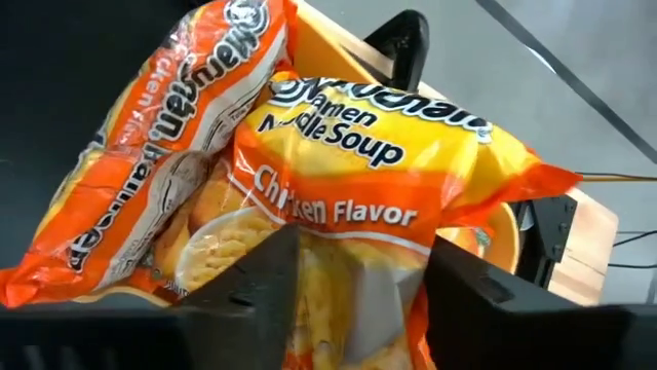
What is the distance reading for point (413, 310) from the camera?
0.276ft

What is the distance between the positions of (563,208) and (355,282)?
30.0 centimetres

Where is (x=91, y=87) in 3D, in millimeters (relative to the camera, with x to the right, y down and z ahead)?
(-135, -54, 190)

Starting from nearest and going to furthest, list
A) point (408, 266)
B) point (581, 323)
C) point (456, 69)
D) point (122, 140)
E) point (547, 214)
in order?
point (581, 323)
point (408, 266)
point (122, 140)
point (547, 214)
point (456, 69)

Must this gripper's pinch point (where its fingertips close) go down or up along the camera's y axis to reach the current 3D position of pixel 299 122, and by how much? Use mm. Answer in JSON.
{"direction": "up", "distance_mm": 37}

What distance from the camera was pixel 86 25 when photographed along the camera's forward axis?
0.622ft

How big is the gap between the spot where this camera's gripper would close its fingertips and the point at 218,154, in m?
0.059

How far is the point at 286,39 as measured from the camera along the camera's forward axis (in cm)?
13.1

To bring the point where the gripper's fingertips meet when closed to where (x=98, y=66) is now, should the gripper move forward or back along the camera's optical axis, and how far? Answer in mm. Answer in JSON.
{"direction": "forward", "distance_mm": 82}

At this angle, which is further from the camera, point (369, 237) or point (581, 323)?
point (369, 237)

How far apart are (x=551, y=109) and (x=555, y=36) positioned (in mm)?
348

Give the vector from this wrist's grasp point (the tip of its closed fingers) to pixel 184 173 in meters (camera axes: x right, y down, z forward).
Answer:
(-0.061, -0.022, 0.008)

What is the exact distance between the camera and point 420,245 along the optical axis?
8.4cm

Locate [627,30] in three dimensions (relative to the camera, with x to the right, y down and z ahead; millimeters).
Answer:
(1575, -796, 1741)

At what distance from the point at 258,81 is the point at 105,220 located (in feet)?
0.221

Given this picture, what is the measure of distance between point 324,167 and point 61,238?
0.081m

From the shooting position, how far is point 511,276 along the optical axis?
0.070 m

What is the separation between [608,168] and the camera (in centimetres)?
167.3

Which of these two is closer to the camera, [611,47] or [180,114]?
[180,114]

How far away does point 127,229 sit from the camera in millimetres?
107

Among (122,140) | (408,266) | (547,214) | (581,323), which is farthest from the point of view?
(547,214)

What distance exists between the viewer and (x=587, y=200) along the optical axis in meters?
0.339

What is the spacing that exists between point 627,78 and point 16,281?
2.402 meters

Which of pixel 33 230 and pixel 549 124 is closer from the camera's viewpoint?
pixel 33 230

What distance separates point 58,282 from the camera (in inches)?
3.98

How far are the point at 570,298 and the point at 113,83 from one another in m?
0.428

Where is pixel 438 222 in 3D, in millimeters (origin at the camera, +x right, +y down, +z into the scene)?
(27, 10, 81)
